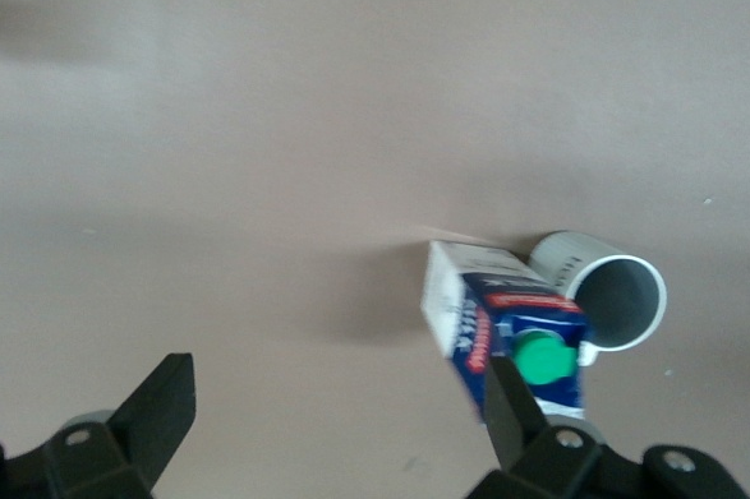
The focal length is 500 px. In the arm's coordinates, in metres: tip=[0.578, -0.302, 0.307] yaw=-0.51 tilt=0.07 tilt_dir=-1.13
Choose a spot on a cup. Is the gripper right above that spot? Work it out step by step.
Cup: at (620, 291)
Where the gripper would land: (342, 222)
Offset right in the image: about 0.251 m
Offset up in the image: about -0.064 m
Image right, in the arm's axes = (cos(yaw), sin(yaw)) = (cos(-0.51), sin(-0.51)) = (0.873, -0.488)
Image up, in the arm's axes = (-sin(yaw), cos(yaw)) = (0.488, 0.873)
Move = offset right * image right + offset up * image up = 0.251 * (0.873, -0.488) + (-0.064) * (0.488, 0.873) = (0.188, -0.178) m
Target = tip + move = (0.578, -0.302) + (0.188, -0.178) = (0.766, -0.480) m
Distance to move = sqrt(0.188^2 + (-0.178)^2) = 0.259 m
Lined up (within 0.02 m)? 0.259 >= 0.02, so no
